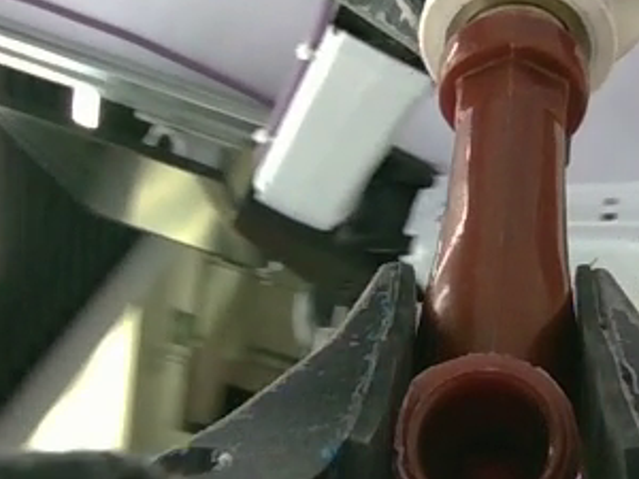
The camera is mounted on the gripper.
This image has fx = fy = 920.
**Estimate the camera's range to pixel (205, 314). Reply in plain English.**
Looks like 568.0 cm.

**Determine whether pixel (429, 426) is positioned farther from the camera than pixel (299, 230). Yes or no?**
no

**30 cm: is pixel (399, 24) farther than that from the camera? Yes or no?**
no

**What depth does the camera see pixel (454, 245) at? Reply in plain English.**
13.2 cm.

